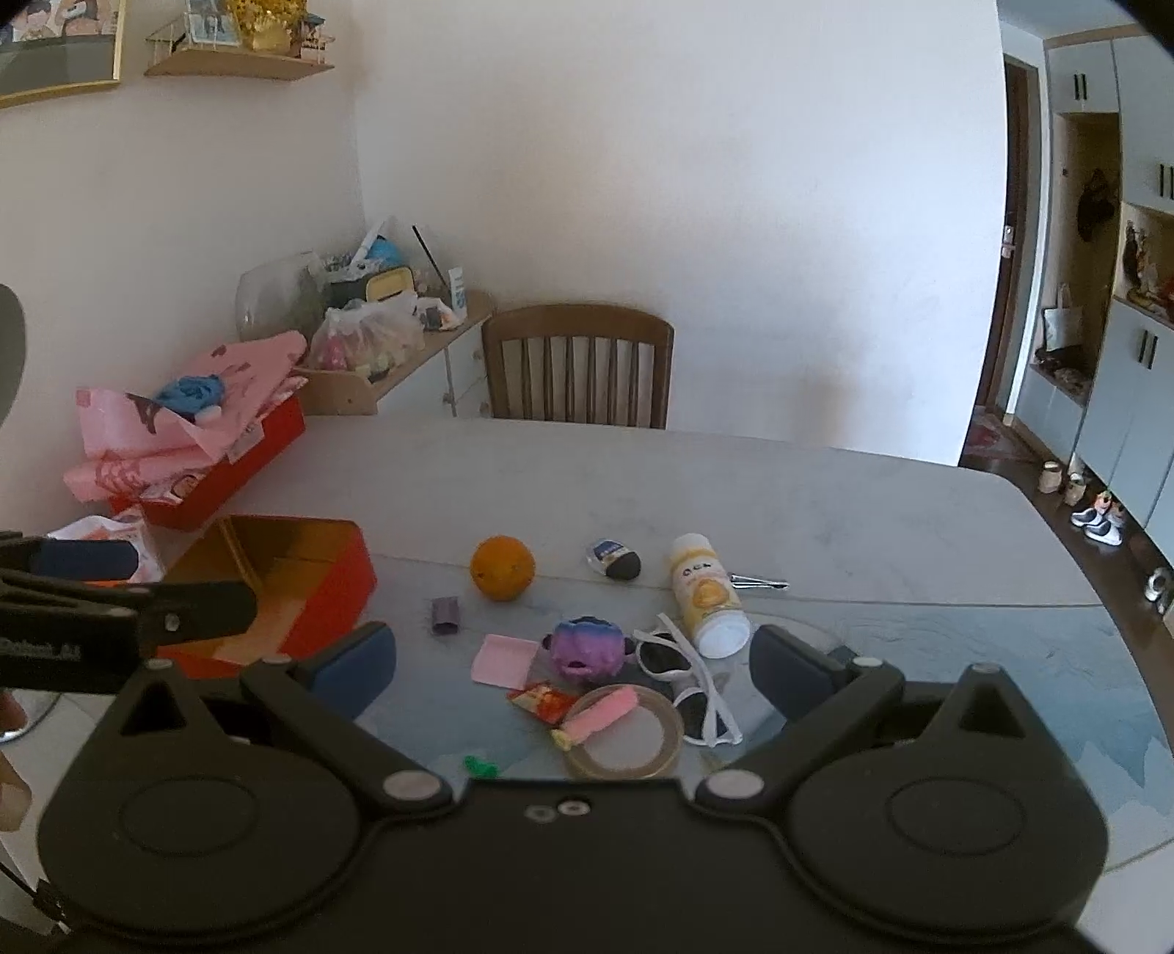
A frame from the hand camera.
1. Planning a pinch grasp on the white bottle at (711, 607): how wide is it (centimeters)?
4.2 centimeters
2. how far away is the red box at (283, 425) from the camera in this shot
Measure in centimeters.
72.1 centimeters
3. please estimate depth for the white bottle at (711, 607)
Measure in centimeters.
38.5 centimeters
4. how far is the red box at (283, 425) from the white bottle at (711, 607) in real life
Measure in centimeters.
65.9 centimeters
